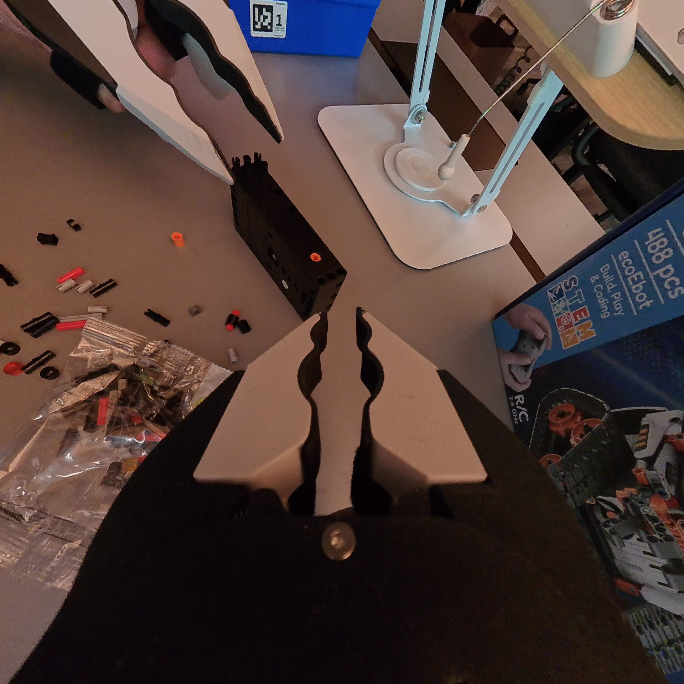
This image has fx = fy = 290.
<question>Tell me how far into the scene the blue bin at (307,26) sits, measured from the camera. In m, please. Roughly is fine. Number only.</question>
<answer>0.33</answer>
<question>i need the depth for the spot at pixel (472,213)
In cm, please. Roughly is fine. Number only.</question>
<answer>31</answer>
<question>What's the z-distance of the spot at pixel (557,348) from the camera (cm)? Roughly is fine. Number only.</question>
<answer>21</answer>
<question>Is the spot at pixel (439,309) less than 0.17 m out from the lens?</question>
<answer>no</answer>
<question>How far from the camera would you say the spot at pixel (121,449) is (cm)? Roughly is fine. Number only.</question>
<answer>16</answer>
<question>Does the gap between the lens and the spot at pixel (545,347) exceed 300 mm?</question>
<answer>no</answer>
